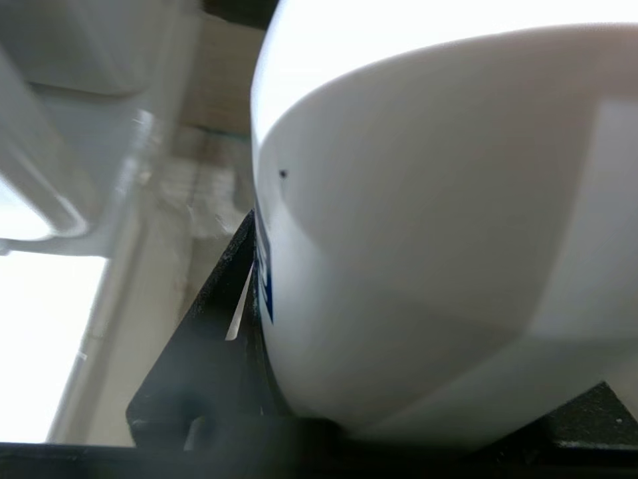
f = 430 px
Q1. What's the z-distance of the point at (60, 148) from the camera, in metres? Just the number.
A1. 0.183

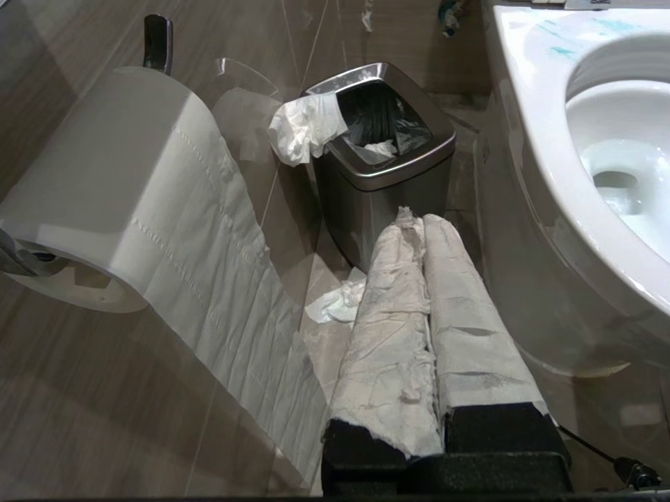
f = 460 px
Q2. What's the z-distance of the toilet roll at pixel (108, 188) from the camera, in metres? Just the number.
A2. 0.197

